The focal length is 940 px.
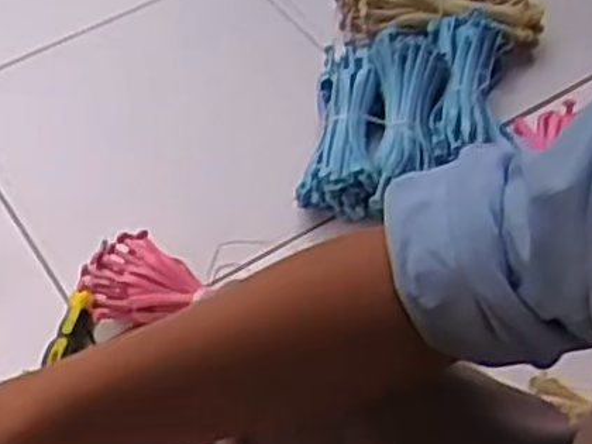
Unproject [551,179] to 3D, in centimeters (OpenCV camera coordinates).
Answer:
(8.7, -1.4, 32.6)

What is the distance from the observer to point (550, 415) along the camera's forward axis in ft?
1.494

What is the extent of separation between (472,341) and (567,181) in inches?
3.29

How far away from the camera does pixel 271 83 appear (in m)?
1.201

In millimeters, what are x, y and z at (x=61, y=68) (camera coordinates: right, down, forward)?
(-268, -175, 1068)

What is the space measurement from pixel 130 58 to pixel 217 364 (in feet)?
2.734

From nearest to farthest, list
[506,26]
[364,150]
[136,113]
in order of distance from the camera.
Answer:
[364,150] → [506,26] → [136,113]

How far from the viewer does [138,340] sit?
0.315 m

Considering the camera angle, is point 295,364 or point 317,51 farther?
point 317,51

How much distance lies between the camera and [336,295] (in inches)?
14.40

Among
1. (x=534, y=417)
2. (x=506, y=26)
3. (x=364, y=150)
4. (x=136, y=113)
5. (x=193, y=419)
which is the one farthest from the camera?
(x=136, y=113)

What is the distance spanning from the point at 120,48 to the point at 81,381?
850mm

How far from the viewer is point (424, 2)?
101.9 cm

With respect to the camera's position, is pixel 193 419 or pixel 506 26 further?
pixel 506 26

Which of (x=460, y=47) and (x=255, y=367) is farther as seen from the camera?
(x=460, y=47)

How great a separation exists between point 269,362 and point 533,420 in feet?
0.570

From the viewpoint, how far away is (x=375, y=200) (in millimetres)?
878

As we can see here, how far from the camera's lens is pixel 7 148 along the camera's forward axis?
1087 millimetres

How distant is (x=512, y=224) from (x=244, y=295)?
101mm

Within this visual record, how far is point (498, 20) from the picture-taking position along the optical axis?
39.24 inches

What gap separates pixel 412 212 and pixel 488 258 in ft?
0.136

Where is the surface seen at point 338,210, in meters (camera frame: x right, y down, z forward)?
(0.040, -0.010, 0.889)

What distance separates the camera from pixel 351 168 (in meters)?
0.871
